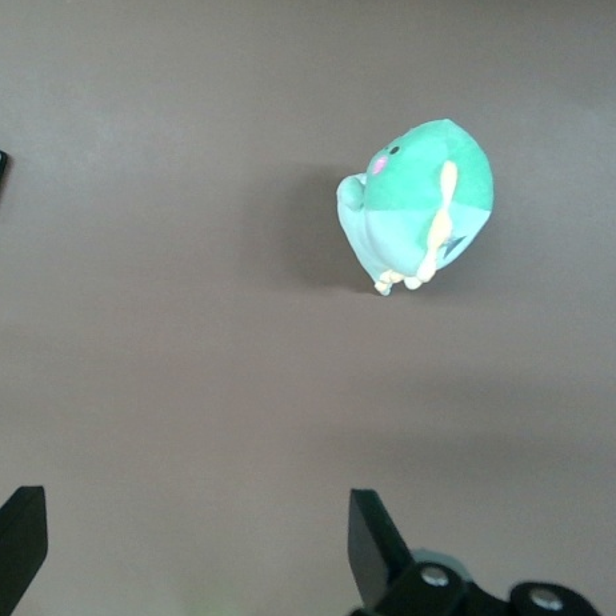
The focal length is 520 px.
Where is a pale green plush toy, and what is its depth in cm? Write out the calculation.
Location: (412, 212)
Edge pixels: (377, 153), (458, 255)
Size in the image = sqrt((458 - 377)^2 + (255 - 153)^2) = 130 px
Real size: about 10.9 cm
Depth = focal length * real size / size in the image = 520 * 10.9 / 130 = 43.6 cm
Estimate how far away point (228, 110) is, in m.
0.57
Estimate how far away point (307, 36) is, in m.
0.56
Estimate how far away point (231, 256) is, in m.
0.60
